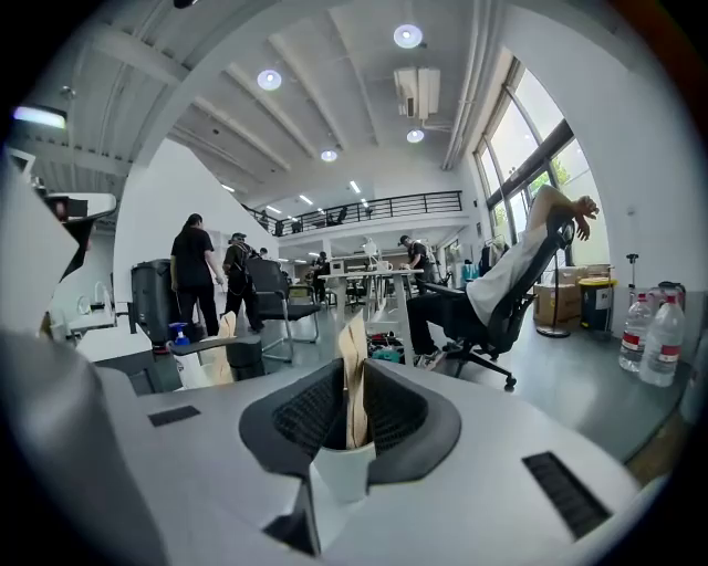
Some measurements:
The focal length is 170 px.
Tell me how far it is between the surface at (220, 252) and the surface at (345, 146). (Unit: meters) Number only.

4.97

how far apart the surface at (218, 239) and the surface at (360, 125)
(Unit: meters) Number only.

4.95

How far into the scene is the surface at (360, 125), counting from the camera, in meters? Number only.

3.96

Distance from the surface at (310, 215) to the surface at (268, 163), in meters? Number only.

2.57

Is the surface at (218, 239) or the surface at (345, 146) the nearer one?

surface at (218, 239)

